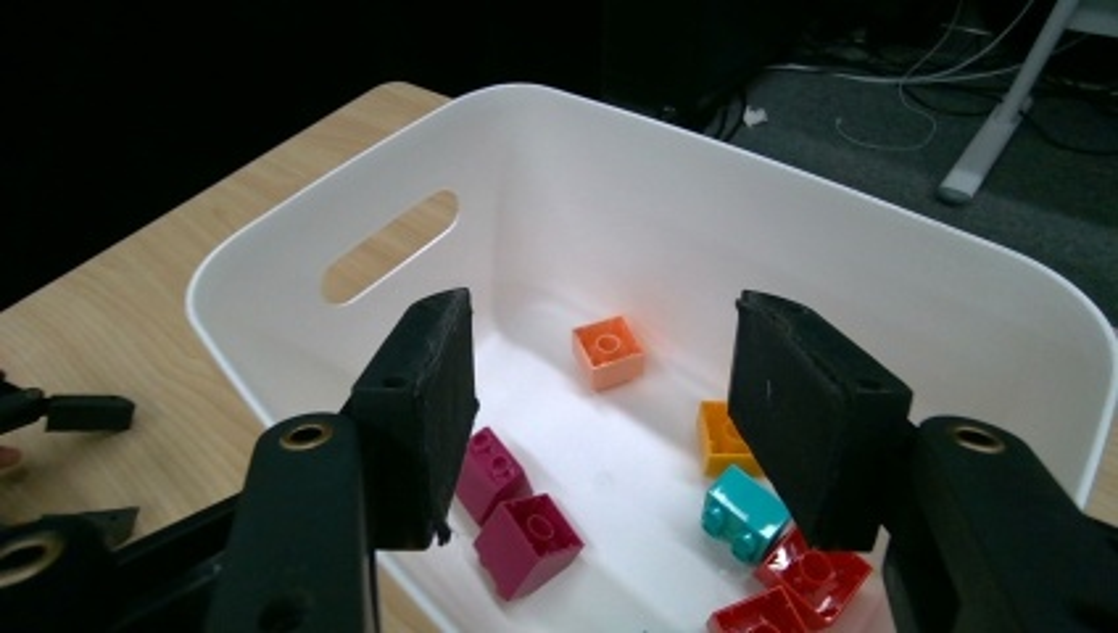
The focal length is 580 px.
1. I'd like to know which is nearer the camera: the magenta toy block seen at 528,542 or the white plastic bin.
The magenta toy block.
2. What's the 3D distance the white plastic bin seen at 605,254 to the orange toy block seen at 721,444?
4.5 inches.
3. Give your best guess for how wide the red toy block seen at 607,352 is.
1.4 inches.
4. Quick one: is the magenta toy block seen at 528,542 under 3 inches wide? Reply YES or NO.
YES.
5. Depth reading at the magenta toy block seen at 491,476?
10.3 inches.
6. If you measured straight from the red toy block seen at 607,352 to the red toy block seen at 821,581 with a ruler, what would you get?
5.7 inches.
